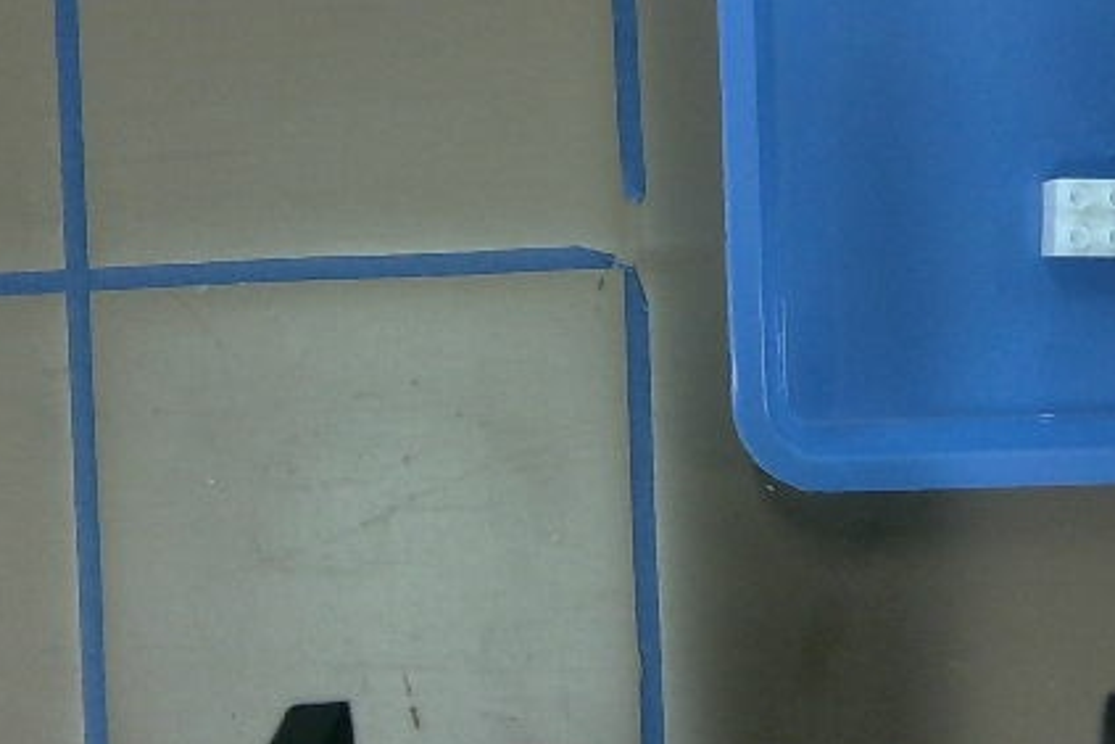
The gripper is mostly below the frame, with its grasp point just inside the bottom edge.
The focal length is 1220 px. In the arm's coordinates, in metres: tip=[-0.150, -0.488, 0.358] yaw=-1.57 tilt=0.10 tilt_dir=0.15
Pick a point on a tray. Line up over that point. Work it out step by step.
Tray: at (981, 11)
Spot straight below the gripper: (683, 402)
Gap right in the image: about 0.129 m
Gap up in the image: about 0.165 m
Image right, in the arm's axes = (cos(yaw), sin(yaw)) = (cos(-1.57), sin(-1.57)) = (0.001, -1.000)
Image up, in the arm's axes = (-sin(yaw), cos(yaw)) = (1.000, 0.001)
Move = gap right * image right + gap up * image up = 0.129 * (0.001, -1.000) + 0.165 * (1.000, 0.001) = (0.165, -0.129) m
New position = tip + move = (-0.150, -0.488) + (0.165, -0.129) = (0.015, -0.617) m
Length of the move = sqrt(0.165^2 + (-0.129)^2) = 0.209 m
Lined up before moving (within 0.02 m)? 0.209 >= 0.02, so no
